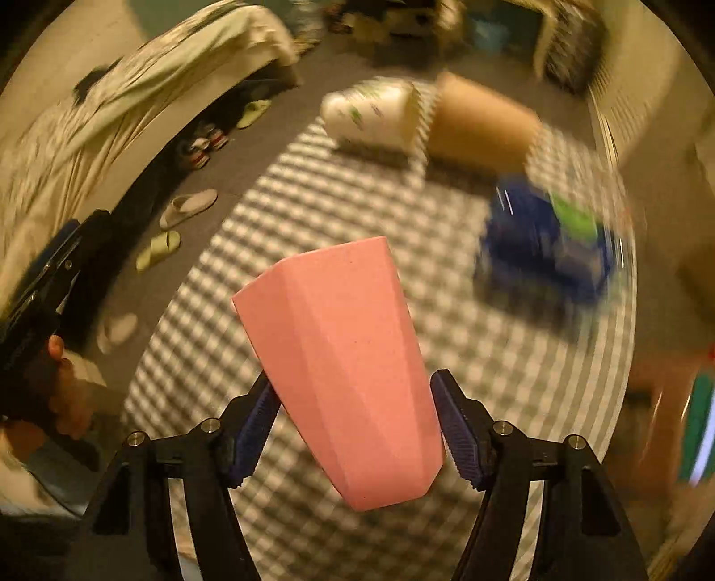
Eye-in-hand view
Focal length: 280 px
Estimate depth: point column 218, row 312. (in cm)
I'd say 21.7 cm.
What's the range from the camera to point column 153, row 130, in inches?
It's 28.3 in away.
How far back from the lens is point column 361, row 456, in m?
The camera is 0.088 m from point column 361, row 456.
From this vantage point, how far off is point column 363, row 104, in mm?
Its depth is about 205 mm.
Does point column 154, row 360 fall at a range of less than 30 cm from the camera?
yes
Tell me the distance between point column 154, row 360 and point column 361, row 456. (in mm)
My estimate is 231 mm.
